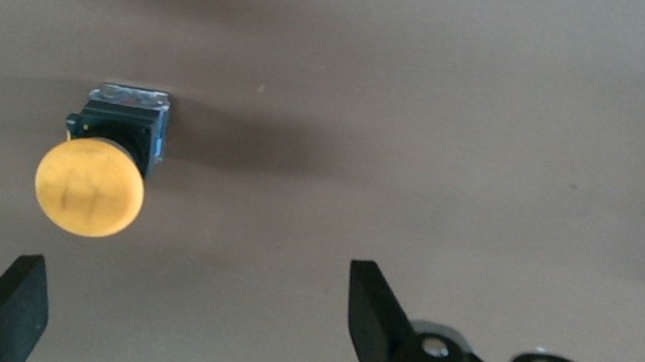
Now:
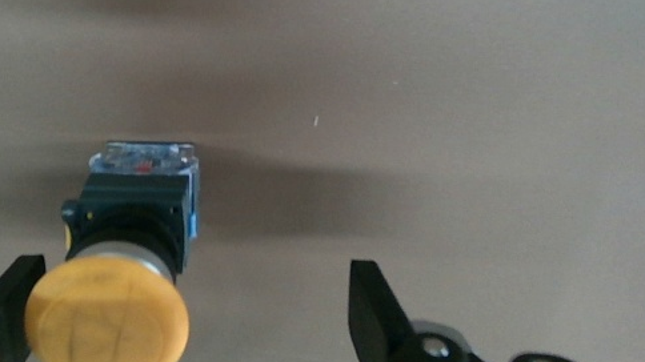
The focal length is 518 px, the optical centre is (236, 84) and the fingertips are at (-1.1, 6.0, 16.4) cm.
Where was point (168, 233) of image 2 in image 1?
[139, 146]
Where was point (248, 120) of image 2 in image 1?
[212, 80]
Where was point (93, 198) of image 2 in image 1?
[90, 115]
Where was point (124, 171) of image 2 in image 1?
[114, 101]
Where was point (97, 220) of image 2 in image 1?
[91, 129]
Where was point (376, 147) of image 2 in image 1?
[313, 108]
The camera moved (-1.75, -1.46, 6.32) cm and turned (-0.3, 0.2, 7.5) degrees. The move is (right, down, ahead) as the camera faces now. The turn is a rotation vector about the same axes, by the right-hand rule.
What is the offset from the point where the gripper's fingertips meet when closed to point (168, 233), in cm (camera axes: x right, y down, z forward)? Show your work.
In image 1: (139, 146)
Lens distortion: small
Without the rotation = (139, 146) rotated by (0.3, -0.2, -7.5) degrees = (146, 156)
Disparity in y = 156 - 233 = -77 px
Pixels from centre = 156 - 84 = 72 px
Depth = (focal length · move down - pixels from centre · move ahead) / disparity = (518 · (-1.46) - 72 · 6.32) / (-77) = (-756.28 - 455.04) / (-77) = -1211.32 / (-77) = 15.7 cm
Right of the camera = (x - centre x) · depth / focal length = (168 - 236) · 15.7 / 518 = -2.1 cm
Down from the camera = (y - centre y) · depth / focal length = (233 - 84) · 15.7 / 518 = 4.5 cm
Offset = (right, down, depth) - fingertips = (-2.1, 4.5, 15.7) - (-1.1, 6.0, 16.4) = (-1.0, -1.5, -0.7) cm
Between the fingers? maybe
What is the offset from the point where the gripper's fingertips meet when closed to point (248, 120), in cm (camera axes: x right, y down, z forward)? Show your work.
In image 1: (212, 80)
Lens distortion: small
Without the rotation = (212, 80) rotated by (0.3, -0.2, -7.5) degrees = (210, 81)
Disparity in y = 81 - 120 = -39 px
Pixels from centre = 81 - 84 = -3 px
Depth = (focal length · move down - pixels from centre · move ahead) / disparity = (518 · (-1.46) - (-3) · 6.32) / (-39) = (-756.28 - (-18.96)) / (-39) = -737.32 / (-39) = 18.9 cm
Right of the camera = (x - centre x) · depth / focal length = (248 - 236) · 18.9 / 518 = 0.4 cm
Down from the camera = (y - centre y) · depth / focal length = (120 - 84) · 18.9 / 518 = 1.3 cm
Offset = (right, down, depth) - fingertips = (0.4, 1.3, 18.9) - (-1.1, 6.0, 16.4) = (1.5, -4.7, 2.5) cm
Between the fingers? no
